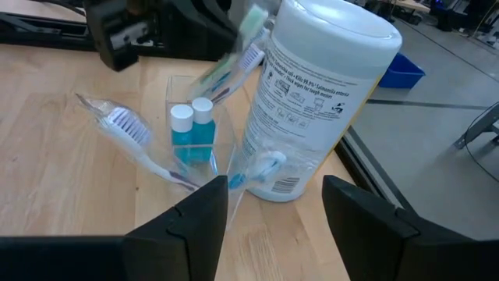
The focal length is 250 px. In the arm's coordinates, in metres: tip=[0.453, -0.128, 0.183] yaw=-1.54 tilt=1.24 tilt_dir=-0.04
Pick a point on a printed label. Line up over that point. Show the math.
Printed label: at (300, 86)
Where the gripper would land: below the picture
Error right in the picture ≈ 0.030 m
Error up in the picture ≈ 0.113 m
Picture right, in the arm's axes = (cos(yaw), sin(yaw)) = (cos(-1.54), sin(-1.54)) = (0.031, -1.000)
Picture up, in the arm's axes = (-sin(yaw), cos(yaw)) = (1.000, 0.031)
Move = error right · picture right + error up · picture up = 0.030 · (0.031, -1.000) + 0.113 · (1.000, 0.031) = (0.114, -0.026) m
Target = tip + move = (0.453, -0.128) + (0.114, -0.026) = (0.567, -0.154) m
Distance to move = √(0.114² + (-0.026)²) = 0.117 m
Lined up before moving (within 0.02 m)? 0.117 ≥ 0.02, so no
